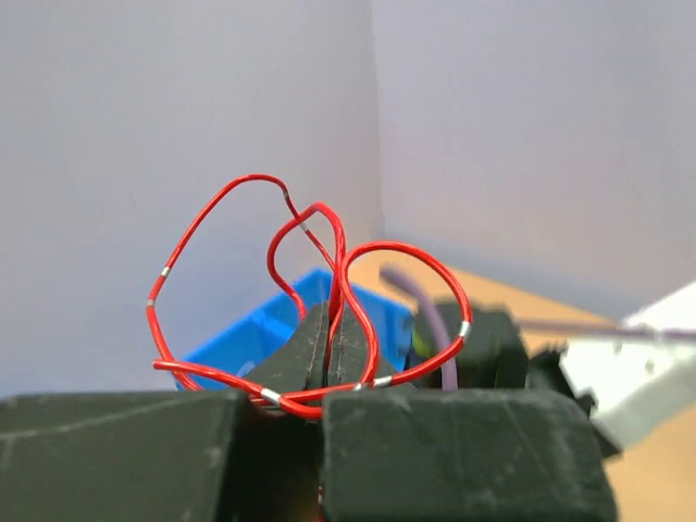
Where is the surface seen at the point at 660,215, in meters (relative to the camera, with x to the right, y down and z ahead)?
(0.481, -0.080, 0.654)

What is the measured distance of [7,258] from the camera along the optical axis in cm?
46.5

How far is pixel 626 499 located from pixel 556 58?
61.3 cm

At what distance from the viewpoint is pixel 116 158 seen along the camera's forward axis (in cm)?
52.2

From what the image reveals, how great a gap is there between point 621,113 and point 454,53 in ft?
0.943

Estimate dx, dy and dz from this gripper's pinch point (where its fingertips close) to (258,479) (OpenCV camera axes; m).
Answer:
(-0.005, 0.008, -0.101)

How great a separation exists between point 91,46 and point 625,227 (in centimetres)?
79.4

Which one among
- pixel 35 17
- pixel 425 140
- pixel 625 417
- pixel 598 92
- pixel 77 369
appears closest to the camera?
pixel 625 417

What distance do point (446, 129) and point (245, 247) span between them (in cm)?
43.8

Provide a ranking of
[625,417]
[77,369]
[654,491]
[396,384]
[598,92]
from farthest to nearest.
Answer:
[598,92]
[77,369]
[654,491]
[625,417]
[396,384]

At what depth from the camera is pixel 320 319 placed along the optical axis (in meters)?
0.127

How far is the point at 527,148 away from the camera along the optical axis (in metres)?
0.733

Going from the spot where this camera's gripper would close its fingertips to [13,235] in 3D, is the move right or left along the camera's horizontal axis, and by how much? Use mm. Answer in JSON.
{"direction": "left", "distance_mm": 365}

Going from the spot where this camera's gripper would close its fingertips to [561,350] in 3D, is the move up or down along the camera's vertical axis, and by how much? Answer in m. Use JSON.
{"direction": "down", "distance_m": 0.046}

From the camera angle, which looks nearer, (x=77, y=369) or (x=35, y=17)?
(x=35, y=17)

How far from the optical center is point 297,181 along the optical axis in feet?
2.529

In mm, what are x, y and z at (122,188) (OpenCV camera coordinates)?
(-291, -100, 538)

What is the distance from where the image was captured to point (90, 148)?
1.629 ft

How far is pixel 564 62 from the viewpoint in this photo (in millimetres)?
638

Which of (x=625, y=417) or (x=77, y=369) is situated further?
(x=77, y=369)

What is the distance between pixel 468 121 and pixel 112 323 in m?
0.674

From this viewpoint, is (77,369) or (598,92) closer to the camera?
(77,369)

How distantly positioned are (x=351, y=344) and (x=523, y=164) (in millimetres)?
743

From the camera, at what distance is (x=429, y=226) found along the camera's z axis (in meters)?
0.951

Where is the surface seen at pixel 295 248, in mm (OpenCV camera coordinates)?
(-108, -36, 821)

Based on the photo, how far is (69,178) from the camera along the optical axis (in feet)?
1.600

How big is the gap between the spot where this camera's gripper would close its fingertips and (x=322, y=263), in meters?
0.755
